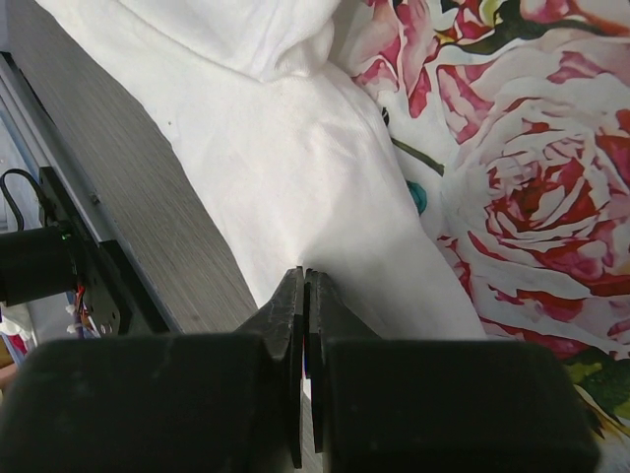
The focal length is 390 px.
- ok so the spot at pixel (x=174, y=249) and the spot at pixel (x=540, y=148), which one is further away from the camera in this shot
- the spot at pixel (x=174, y=249)
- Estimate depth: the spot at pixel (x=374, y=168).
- around 116 millimetres
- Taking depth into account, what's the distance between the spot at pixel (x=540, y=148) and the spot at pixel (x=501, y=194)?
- around 14 millimetres
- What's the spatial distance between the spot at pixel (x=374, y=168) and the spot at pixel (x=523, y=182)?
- around 40 millimetres
